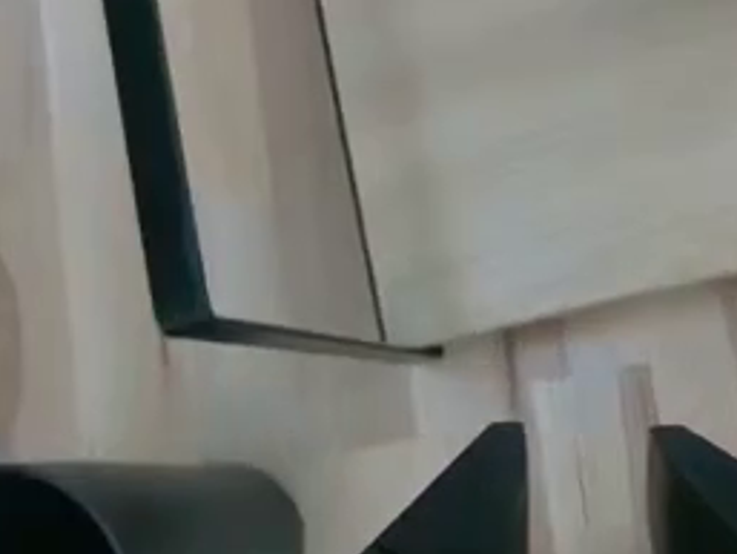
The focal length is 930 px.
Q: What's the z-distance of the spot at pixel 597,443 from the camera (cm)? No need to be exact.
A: 33 cm.
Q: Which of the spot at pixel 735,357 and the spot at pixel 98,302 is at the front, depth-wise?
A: The spot at pixel 735,357.
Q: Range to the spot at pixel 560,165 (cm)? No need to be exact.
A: 30 cm.
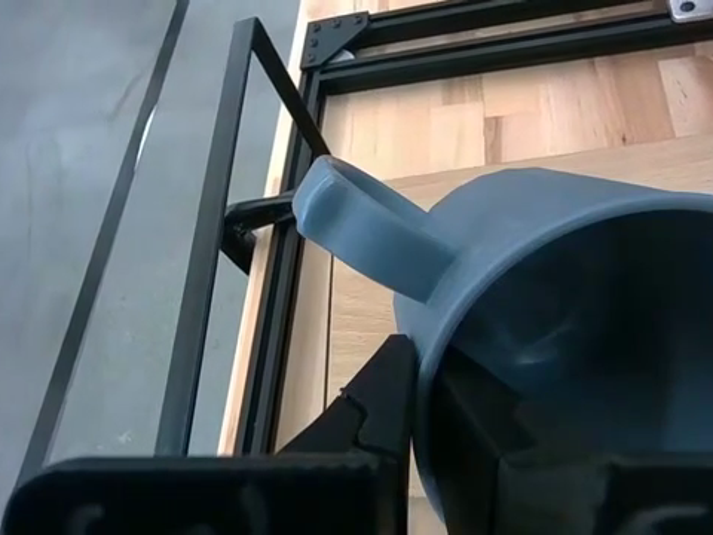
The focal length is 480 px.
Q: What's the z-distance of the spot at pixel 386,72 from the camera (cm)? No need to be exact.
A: 42 cm.
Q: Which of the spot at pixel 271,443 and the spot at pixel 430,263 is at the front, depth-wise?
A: The spot at pixel 430,263.
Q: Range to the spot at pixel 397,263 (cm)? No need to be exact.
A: 10 cm.
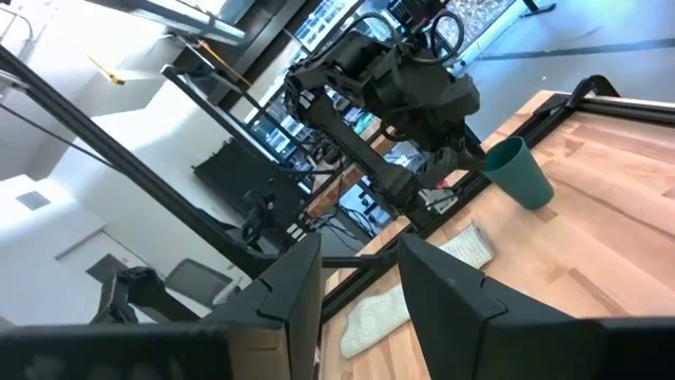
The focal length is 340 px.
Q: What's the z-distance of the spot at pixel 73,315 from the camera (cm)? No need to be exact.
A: 341 cm.
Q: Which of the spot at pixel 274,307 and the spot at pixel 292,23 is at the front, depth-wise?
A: The spot at pixel 274,307.
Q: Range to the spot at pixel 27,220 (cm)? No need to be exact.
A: 364 cm.
